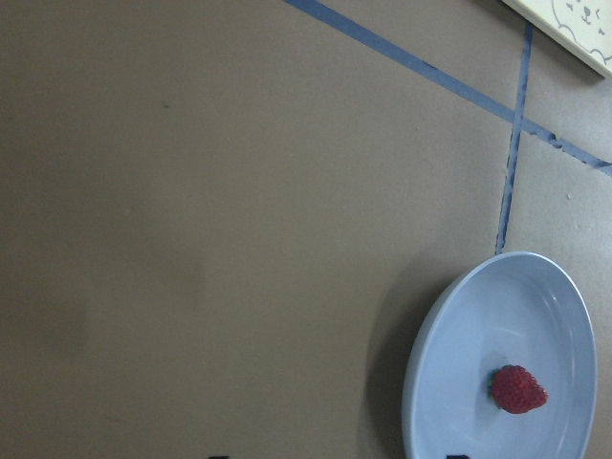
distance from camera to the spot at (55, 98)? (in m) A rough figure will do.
0.19 m or so.
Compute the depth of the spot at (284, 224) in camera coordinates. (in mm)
That's 241 mm.
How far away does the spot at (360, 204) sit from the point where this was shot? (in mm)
Somewhere near 267 mm.
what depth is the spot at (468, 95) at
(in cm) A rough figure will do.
It's about 31 cm away.
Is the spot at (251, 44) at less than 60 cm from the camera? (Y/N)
Y
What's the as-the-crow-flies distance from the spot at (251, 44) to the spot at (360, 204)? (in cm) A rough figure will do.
Close to 11 cm.
